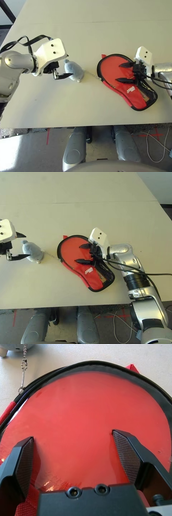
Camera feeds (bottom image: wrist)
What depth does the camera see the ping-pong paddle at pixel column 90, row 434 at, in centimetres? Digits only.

12.6

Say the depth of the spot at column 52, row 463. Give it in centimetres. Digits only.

11.2

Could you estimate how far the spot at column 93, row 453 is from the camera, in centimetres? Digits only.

11.9

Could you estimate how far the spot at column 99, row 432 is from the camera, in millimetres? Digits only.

127

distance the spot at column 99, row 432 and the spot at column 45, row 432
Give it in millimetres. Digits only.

47

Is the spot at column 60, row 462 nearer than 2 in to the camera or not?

nope

